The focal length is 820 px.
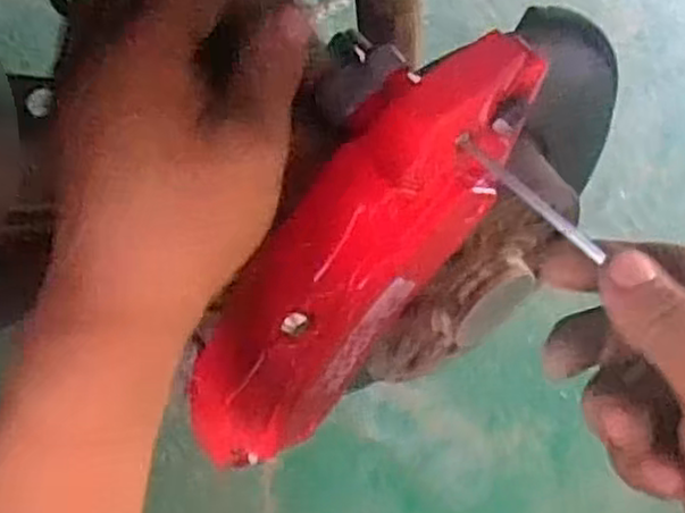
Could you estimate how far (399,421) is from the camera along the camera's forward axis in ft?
2.445

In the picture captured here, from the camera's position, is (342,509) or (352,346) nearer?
(352,346)

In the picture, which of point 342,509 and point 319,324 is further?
point 342,509

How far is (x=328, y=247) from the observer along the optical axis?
0.312 metres

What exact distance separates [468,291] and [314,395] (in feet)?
0.358

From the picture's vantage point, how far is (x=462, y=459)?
2.357 feet

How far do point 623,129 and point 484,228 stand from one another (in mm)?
559

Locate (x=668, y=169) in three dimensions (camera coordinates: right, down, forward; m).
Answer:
(0.353, -0.094, 0.879)

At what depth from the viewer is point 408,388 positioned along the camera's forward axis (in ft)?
2.495

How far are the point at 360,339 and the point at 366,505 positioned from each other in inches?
15.65

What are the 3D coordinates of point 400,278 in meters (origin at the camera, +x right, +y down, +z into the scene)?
(0.024, 0.009, 0.334)

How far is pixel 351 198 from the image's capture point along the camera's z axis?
30.9cm

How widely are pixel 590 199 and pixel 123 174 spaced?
2.291ft

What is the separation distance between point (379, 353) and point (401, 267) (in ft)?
0.385

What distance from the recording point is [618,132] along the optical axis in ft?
2.938

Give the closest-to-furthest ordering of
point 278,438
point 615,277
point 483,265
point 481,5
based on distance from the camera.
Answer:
point 615,277
point 278,438
point 483,265
point 481,5

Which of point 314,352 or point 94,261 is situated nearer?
point 94,261

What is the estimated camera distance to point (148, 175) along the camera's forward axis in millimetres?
239

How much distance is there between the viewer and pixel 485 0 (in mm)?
1039

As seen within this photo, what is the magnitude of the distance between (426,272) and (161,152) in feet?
0.457

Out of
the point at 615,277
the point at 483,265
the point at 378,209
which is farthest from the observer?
the point at 483,265

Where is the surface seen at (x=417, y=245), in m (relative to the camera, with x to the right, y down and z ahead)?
(0.030, -0.004, 0.328)

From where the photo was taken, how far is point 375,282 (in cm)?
32.7
